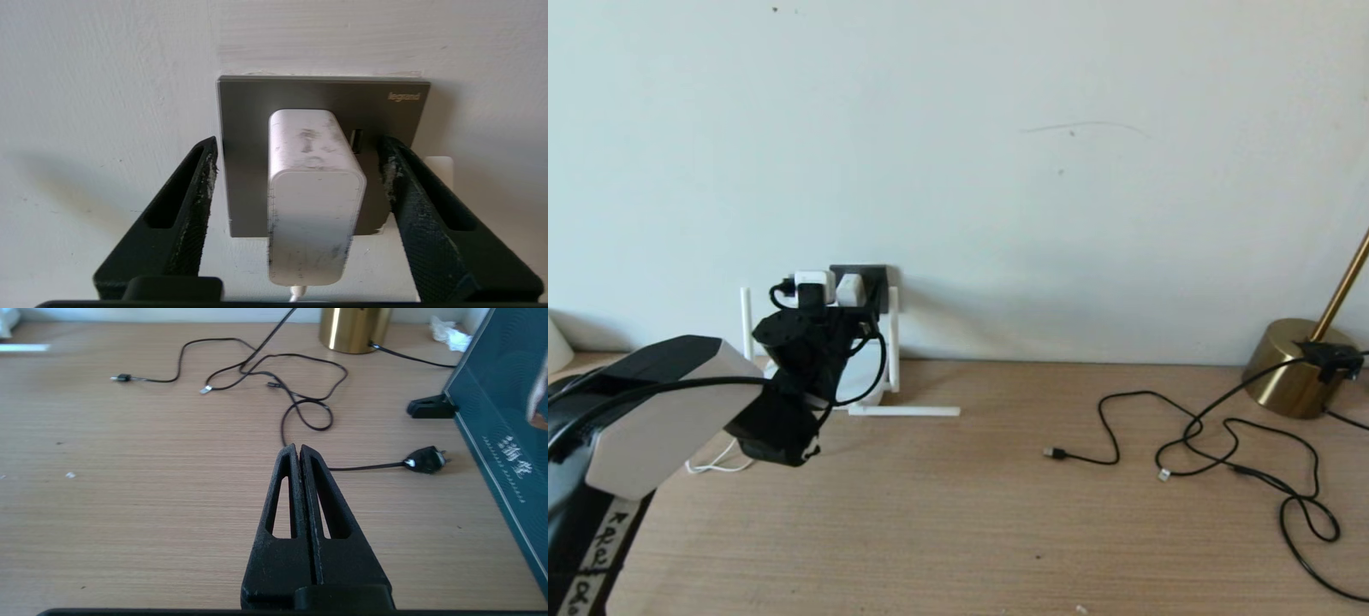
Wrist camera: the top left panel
Along the camera's viewing axis, the dark grey wall socket at (243, 128) is 11.9 cm out.
Of the surface at (82, 178) and the surface at (239, 255), the camera is closer to the surface at (82, 178).
Measured from the camera, the surface at (434, 141) is 13.0 cm away.
Along the camera's viewing axis, the surface at (232, 103) is 11.3 cm out.
